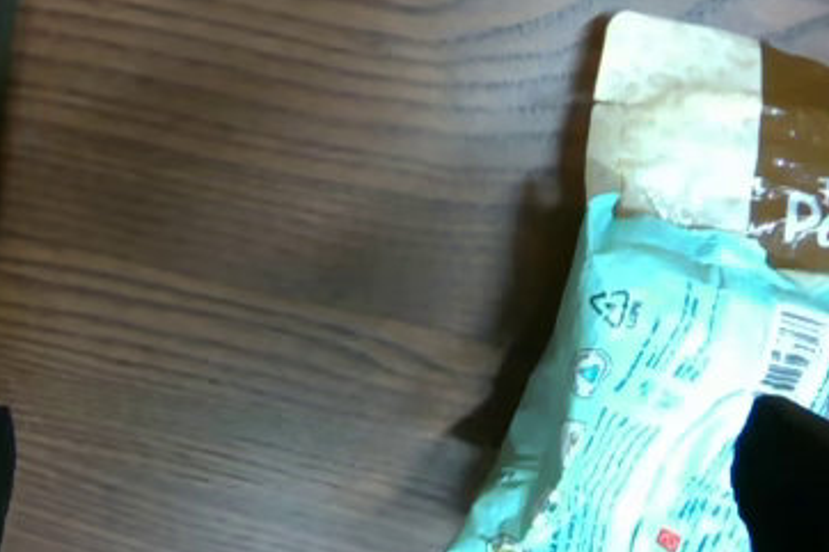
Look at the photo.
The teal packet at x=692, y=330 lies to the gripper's right.
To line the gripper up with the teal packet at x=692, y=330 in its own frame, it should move 3.2 in right and 1.7 in down.
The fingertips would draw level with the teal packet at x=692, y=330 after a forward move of 2.9 in.
